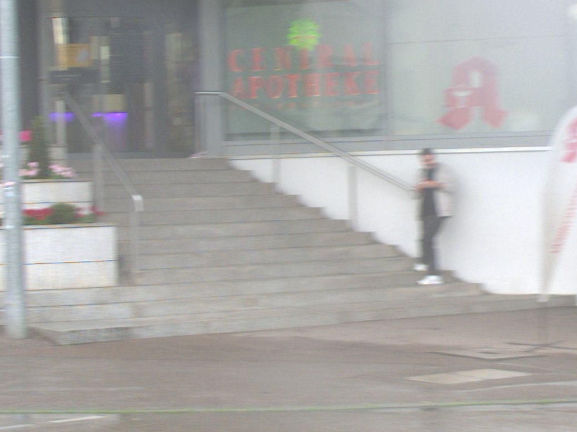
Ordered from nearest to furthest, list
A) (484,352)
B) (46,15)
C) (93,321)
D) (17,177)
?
1. (484,352)
2. (93,321)
3. (17,177)
4. (46,15)

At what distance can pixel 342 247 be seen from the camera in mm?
24805

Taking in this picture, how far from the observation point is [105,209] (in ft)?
76.5

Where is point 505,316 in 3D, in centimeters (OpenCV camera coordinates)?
(267, 123, 2365)

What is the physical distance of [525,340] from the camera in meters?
21.5

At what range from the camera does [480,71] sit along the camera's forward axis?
81.9ft

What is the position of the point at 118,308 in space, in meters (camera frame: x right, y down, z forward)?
(-1.95, 1.06, 22.01)

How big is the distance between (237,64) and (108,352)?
6.95m

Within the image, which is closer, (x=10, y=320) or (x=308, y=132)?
(x=10, y=320)

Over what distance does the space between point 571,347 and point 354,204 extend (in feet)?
17.8

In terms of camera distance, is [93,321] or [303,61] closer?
[93,321]

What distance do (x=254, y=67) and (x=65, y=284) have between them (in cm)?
517

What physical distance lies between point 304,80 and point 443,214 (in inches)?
115

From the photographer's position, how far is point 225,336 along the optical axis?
2172cm

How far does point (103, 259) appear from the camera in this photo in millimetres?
22593

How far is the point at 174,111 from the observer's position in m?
36.0

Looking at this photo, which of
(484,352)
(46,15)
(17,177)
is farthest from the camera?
(46,15)

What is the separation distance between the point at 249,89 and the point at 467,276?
405 centimetres

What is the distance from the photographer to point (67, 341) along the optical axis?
2107 cm

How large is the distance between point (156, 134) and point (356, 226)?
6597mm

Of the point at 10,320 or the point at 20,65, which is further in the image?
the point at 20,65

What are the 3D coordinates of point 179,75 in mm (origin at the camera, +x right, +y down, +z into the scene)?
(-1642, -2108, 28937)

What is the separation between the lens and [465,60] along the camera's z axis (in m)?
25.0
